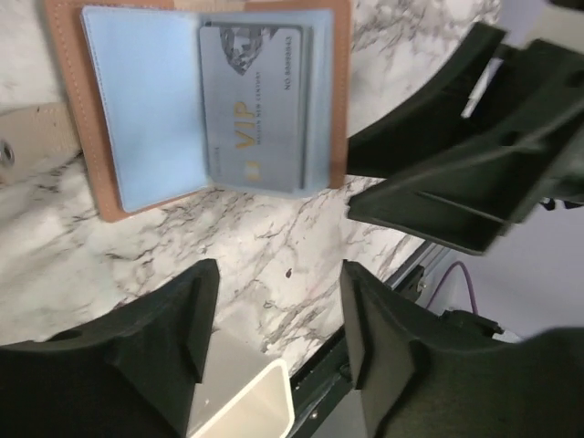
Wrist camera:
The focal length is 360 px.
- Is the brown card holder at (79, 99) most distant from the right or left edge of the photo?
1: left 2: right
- 2
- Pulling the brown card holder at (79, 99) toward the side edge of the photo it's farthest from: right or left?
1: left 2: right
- 2
